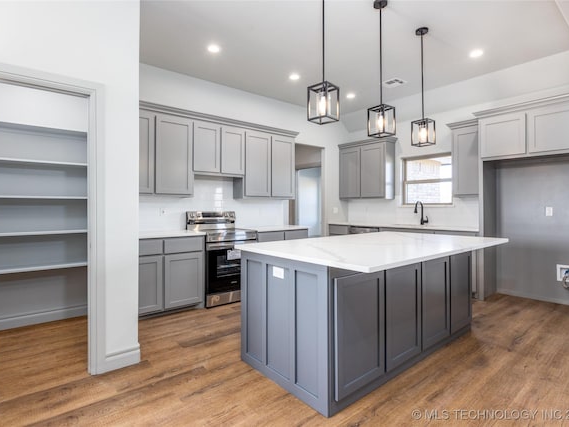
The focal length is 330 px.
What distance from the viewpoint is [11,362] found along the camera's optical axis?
8.44 ft

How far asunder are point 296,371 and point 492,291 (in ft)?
12.4

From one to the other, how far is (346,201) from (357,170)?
2.49 feet

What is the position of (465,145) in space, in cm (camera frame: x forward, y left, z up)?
(475, -256, 96)

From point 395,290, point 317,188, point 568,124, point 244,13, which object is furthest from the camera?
point 317,188

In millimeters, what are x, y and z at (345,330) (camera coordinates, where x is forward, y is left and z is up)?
(2011, -367, -709)

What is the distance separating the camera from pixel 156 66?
4.11m

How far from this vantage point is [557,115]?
3764mm

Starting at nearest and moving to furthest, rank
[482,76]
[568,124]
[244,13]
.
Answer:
[244,13] → [568,124] → [482,76]

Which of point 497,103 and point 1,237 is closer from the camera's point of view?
point 1,237

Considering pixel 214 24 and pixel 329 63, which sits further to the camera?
pixel 329 63

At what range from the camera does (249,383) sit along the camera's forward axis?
230 centimetres

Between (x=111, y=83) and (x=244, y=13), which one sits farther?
(x=244, y=13)

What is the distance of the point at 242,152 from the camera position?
15.4ft

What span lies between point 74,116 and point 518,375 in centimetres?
468

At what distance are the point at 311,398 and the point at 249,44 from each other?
343cm

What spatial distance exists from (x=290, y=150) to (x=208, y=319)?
293cm

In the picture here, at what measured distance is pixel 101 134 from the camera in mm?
2373

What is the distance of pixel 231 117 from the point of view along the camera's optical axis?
4.93m

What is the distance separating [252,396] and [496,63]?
460 centimetres

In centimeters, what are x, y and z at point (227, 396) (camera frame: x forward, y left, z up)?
(214, 37, -119)

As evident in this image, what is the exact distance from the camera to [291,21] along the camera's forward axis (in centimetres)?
318

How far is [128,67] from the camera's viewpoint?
8.25ft
